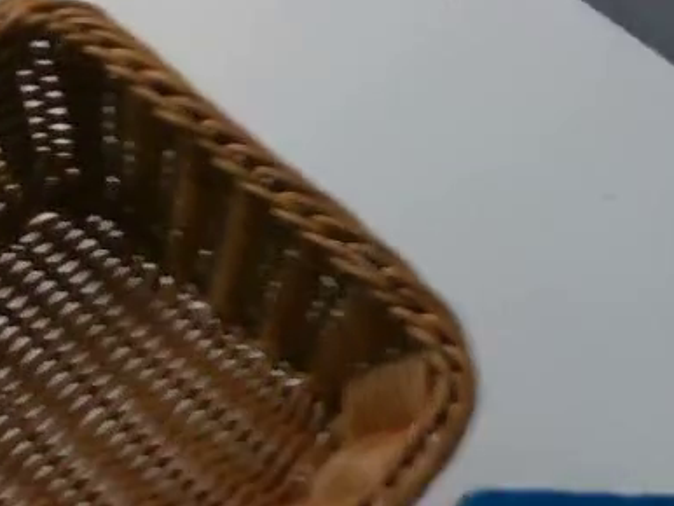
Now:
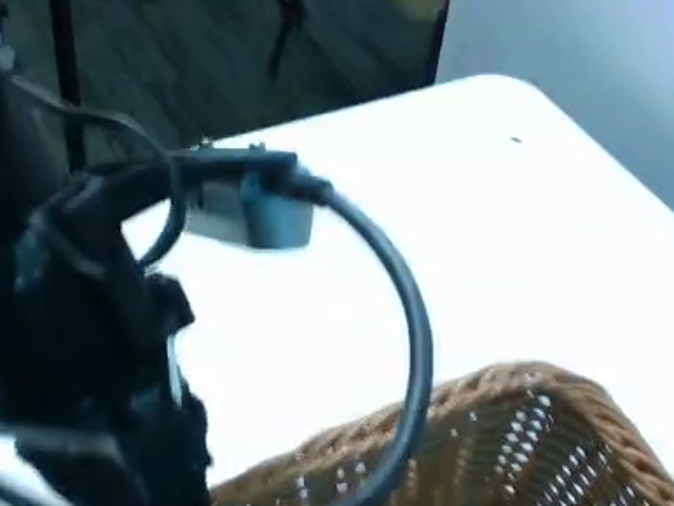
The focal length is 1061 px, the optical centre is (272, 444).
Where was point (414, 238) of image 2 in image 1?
out of view
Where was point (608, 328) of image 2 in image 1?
out of view
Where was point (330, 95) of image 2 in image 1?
out of view
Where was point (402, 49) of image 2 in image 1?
out of view
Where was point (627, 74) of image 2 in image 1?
out of view
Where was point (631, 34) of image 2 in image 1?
out of view
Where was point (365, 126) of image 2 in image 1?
out of view
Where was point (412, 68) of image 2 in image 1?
out of view
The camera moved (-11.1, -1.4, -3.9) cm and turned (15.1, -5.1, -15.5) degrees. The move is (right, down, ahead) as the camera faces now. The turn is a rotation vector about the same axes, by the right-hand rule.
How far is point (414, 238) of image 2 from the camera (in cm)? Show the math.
Match in image 1: out of view, so can't triangulate
Estimated depth: about 71.0 cm
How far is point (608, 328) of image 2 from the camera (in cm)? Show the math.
Match in image 1: out of view, so can't triangulate
Estimated depth: about 66.9 cm
